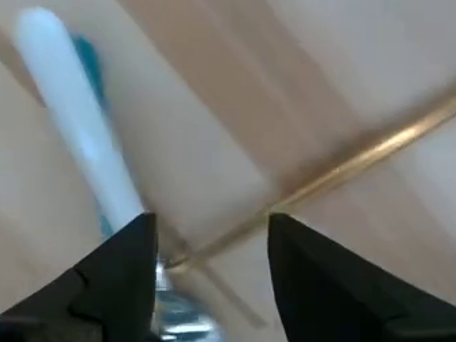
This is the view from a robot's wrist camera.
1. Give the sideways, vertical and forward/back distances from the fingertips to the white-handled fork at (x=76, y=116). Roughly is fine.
The move is 43 millimetres to the left, 17 millimetres up and 47 millimetres forward.
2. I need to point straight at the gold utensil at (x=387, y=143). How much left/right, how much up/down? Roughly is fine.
That's 61 millimetres to the right and 9 millimetres up.
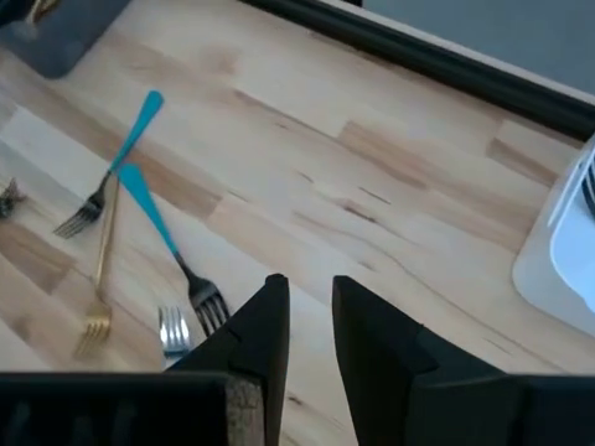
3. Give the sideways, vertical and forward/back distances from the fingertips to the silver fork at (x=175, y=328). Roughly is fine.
The move is 94 millimetres to the left, 144 millimetres down and 189 millimetres forward.
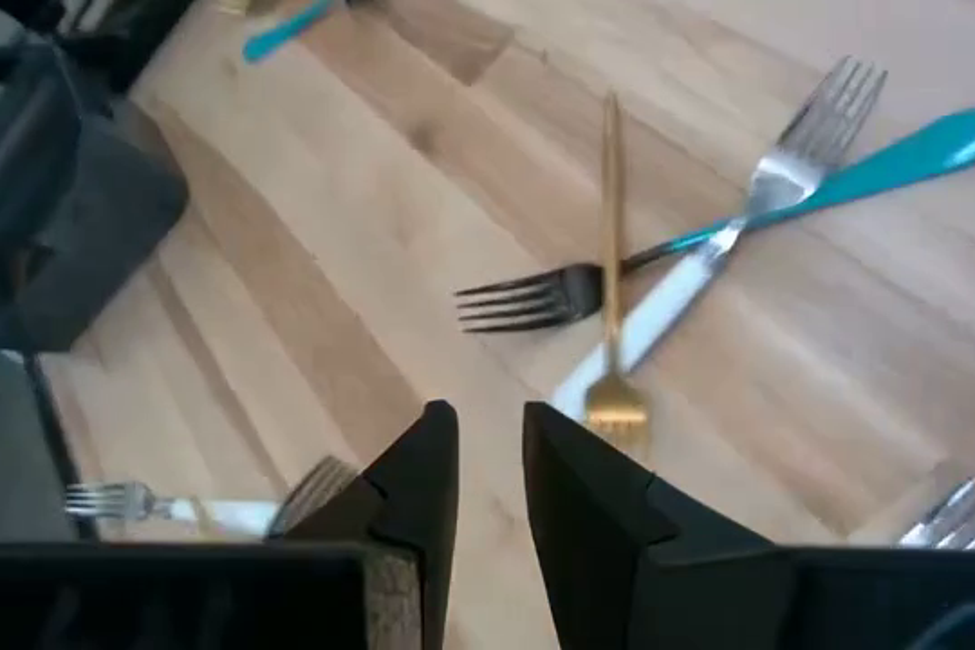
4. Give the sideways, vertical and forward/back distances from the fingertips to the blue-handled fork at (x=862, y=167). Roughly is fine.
The move is 147 millimetres to the right, 36 millimetres up and 130 millimetres forward.
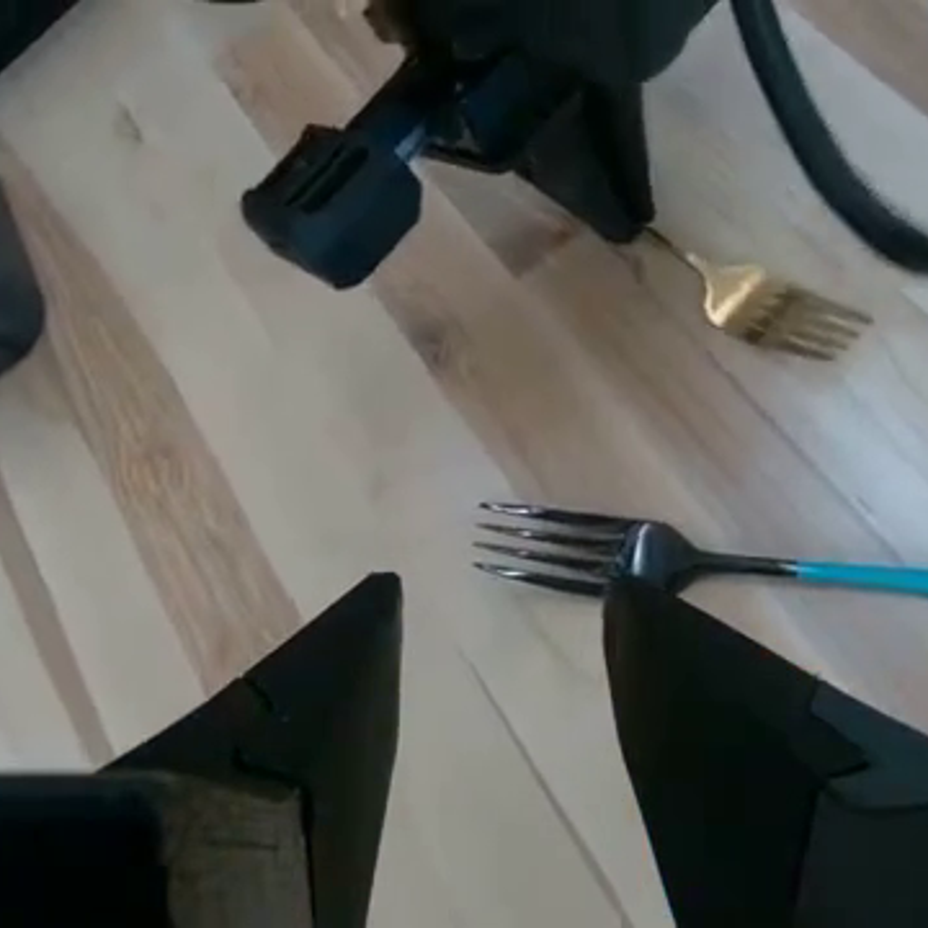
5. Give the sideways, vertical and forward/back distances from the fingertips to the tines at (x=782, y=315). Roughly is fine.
The move is 100 millimetres to the right, 8 millimetres up and 168 millimetres forward.
